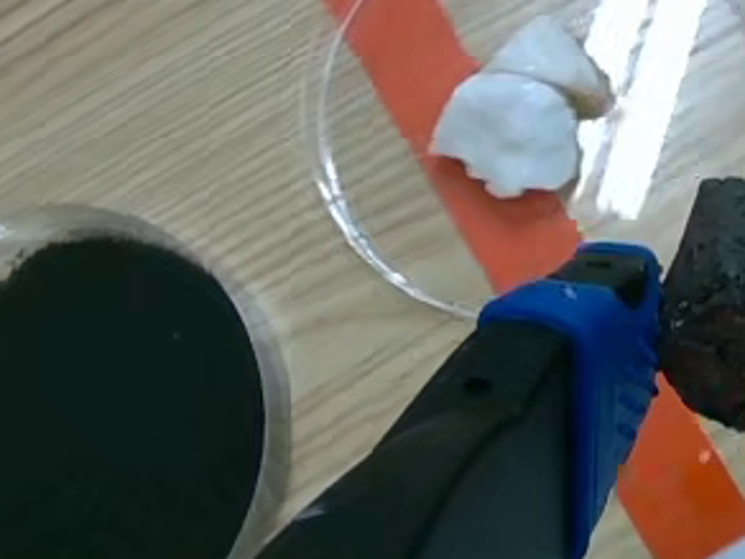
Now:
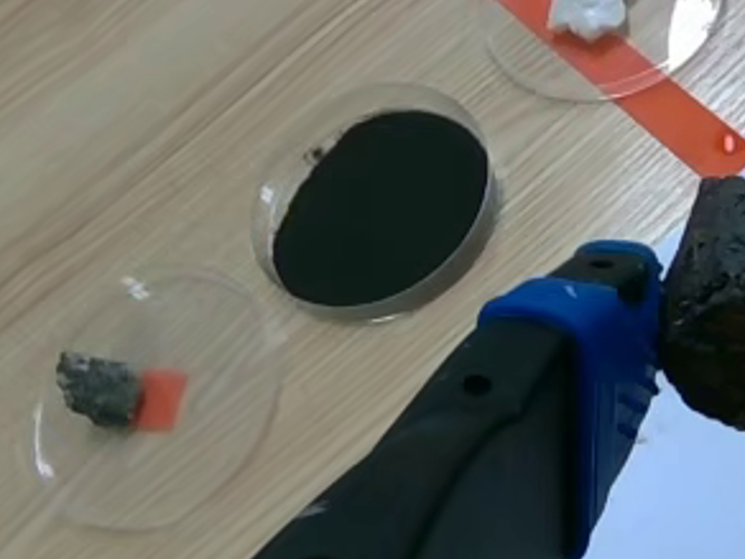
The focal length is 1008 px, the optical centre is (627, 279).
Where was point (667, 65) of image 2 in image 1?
hidden
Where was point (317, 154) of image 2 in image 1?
out of view
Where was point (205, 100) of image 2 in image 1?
out of view
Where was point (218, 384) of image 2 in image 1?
out of view
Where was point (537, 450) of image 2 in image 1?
on the gripper
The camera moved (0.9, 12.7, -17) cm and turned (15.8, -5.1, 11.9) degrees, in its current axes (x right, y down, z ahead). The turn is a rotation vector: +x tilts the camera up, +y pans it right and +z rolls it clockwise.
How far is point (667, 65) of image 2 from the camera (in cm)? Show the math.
In image 1: hidden, so can't triangulate
Estimated depth ≈ 35.6 cm
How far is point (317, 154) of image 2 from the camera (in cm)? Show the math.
In image 1: out of view, so can't triangulate
Estimated depth ≈ 36.8 cm
